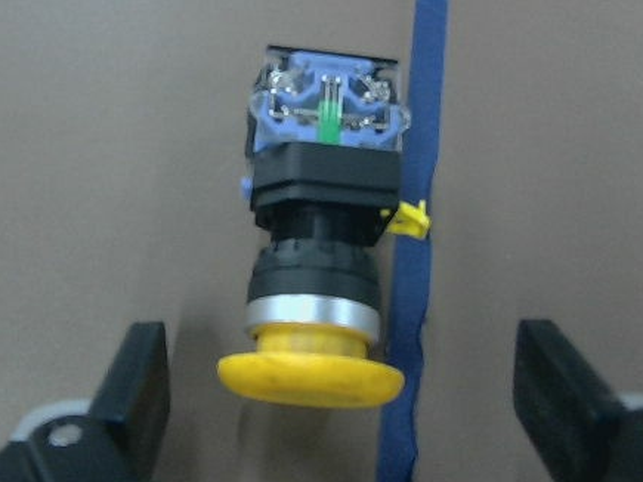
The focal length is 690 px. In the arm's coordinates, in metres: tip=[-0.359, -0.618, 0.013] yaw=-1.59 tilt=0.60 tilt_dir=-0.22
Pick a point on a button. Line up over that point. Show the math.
Button: at (324, 234)
Spot straight below the gripper: (340, 353)
Offset right in the image ≈ -0.006 m
Offset up in the image ≈ 0.022 m
Image right, in the arm's axes = (cos(yaw), sin(yaw)) = (cos(-1.59), sin(-1.59)) = (-0.019, -1.000)
Image up, in the arm's axes = (-sin(yaw), cos(yaw)) = (1.000, -0.019)
Move = offset right × image right + offset up × image up = -0.006 × (-0.019, -1.000) + 0.022 × (1.000, -0.019) = (0.022, 0.006) m
New position = tip + move = (-0.359, -0.618) + (0.022, 0.006) = (-0.337, -0.612) m
Distance to move = √(0.022² + 0.006²) = 0.023 m
Lined up before moving (within 0.02 m)? 0.023 ≥ 0.02, so no
